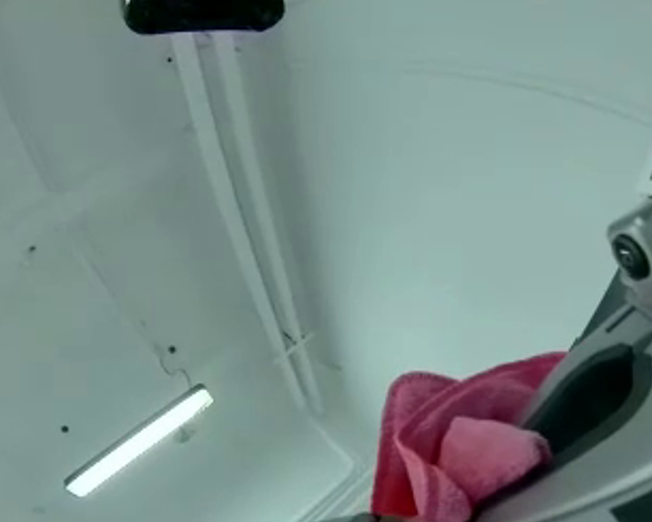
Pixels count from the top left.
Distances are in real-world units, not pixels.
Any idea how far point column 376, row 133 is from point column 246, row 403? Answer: That's roughly 251.5 centimetres.
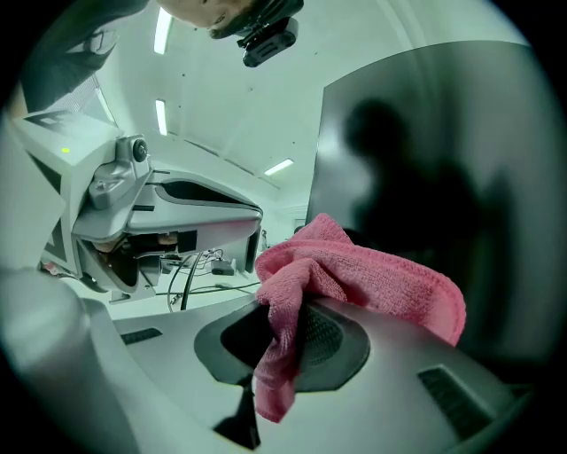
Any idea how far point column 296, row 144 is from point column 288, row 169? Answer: That's roughly 122.5 centimetres.
